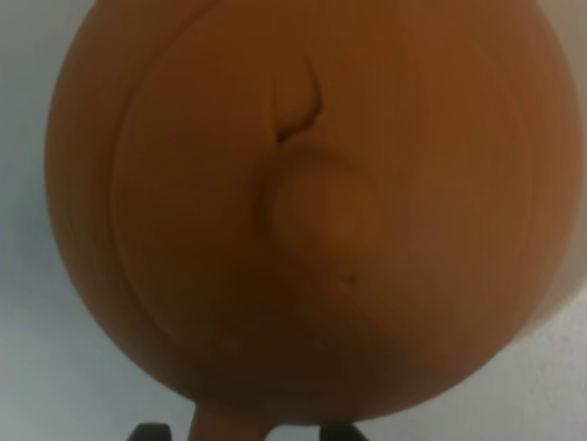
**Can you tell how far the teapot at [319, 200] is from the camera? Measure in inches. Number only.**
3.5

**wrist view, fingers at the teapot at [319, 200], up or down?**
up

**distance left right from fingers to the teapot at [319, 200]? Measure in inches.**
right: 0.3

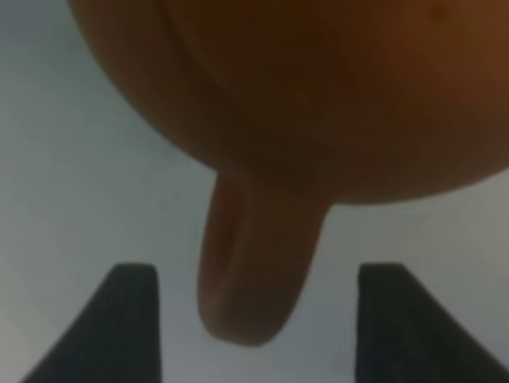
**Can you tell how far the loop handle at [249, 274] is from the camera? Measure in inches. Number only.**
5.1

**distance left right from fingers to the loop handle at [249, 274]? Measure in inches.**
left: 0.1

